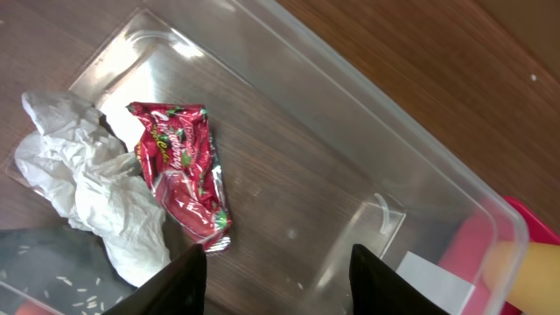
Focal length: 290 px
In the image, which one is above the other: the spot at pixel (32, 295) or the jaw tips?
the jaw tips

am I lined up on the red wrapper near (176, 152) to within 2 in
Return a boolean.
false

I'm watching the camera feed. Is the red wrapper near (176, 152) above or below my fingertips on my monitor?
above

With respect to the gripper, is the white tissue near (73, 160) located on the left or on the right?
left

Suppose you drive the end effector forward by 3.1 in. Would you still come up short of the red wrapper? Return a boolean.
true

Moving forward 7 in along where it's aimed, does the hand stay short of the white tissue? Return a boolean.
false

